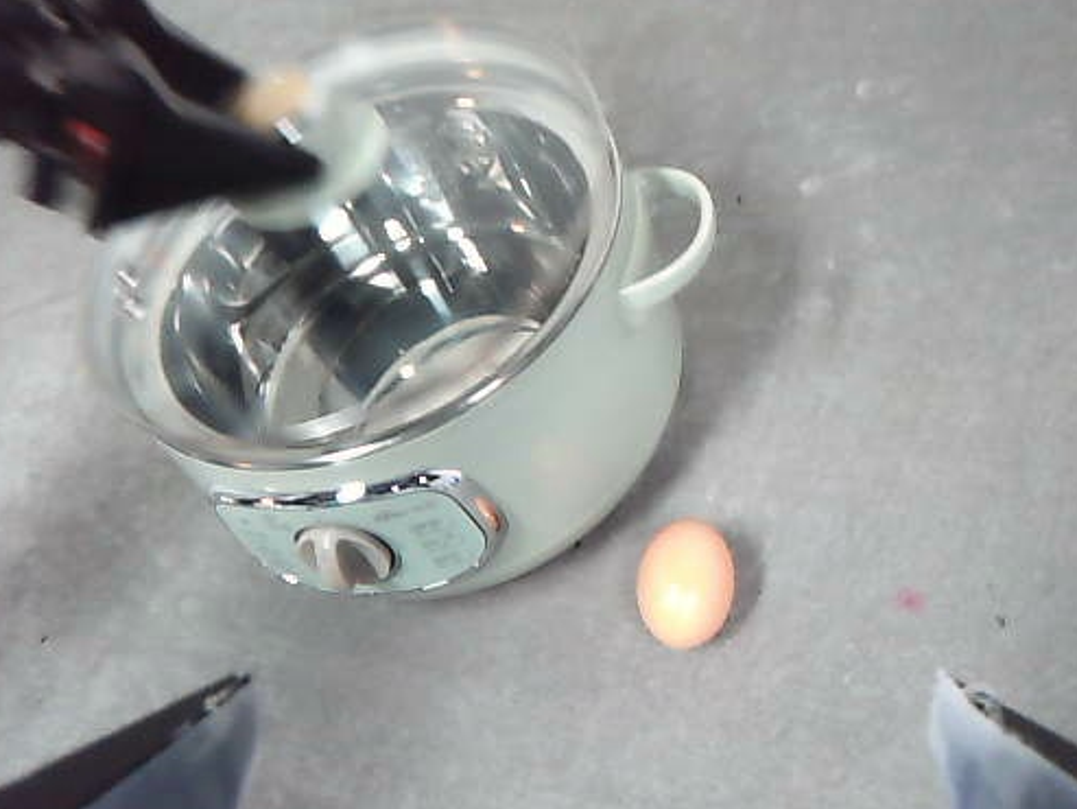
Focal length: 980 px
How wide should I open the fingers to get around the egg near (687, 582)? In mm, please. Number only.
43
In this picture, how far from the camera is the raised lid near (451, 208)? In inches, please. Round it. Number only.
20
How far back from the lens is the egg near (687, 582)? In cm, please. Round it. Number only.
41
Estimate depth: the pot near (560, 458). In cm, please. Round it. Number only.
41
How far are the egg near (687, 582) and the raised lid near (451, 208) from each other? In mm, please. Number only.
231
